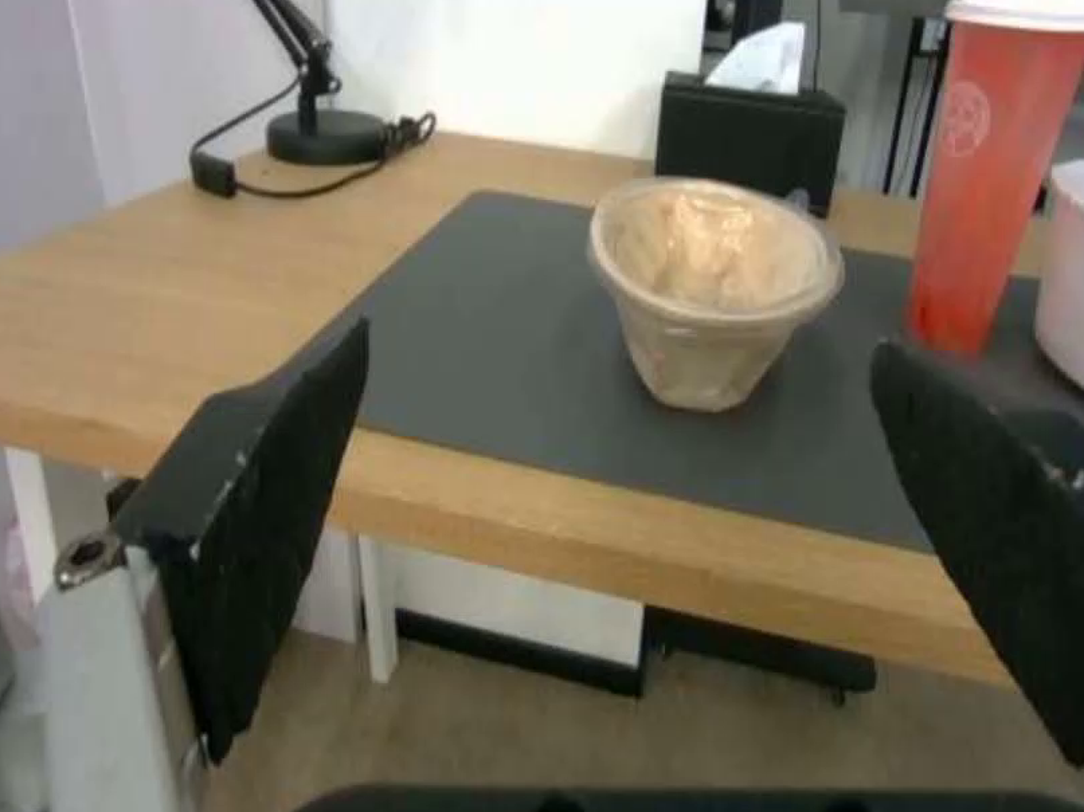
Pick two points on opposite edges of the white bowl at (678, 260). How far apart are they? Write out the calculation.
Real size ≈ 14.2 cm
Edges: (604, 196), (782, 350)
Size in pixels = √((782 - 604)² + (350 - 196)²) = 235 px
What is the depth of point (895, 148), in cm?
277.6
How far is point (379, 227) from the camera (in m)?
0.60
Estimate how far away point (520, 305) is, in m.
0.48
